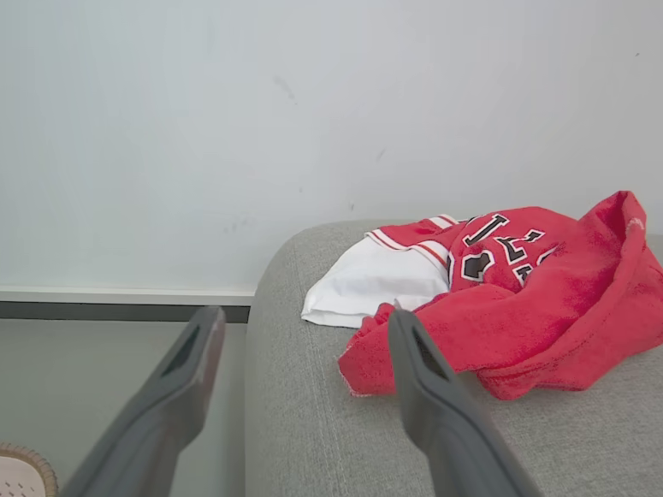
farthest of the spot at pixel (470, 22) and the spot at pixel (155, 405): spot at pixel (470, 22)
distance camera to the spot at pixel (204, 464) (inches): 21.1
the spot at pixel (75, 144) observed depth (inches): 23.5
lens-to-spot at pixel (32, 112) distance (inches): 22.4
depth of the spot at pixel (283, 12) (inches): 22.4
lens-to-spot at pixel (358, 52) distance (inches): 23.8
